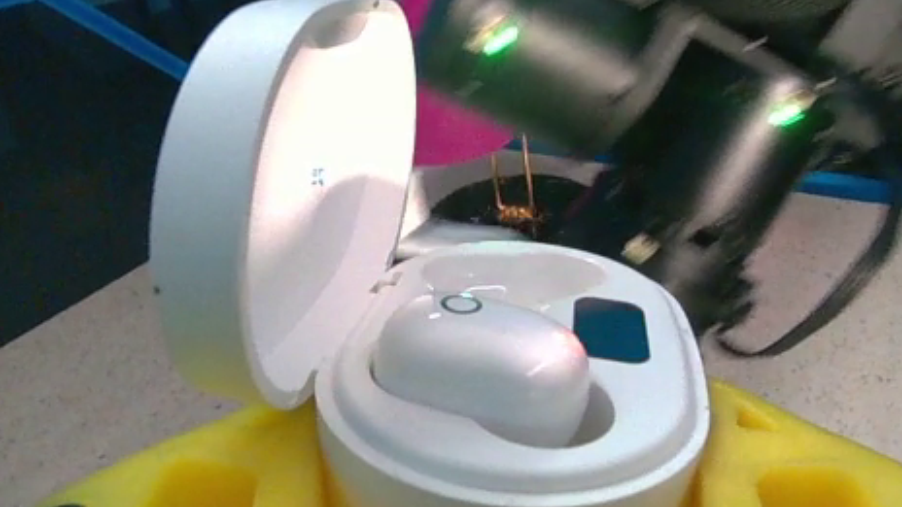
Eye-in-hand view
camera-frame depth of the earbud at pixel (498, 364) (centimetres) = 7
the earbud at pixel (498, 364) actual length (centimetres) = 2
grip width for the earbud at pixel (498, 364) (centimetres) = 1
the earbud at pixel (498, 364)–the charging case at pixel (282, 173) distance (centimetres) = 3
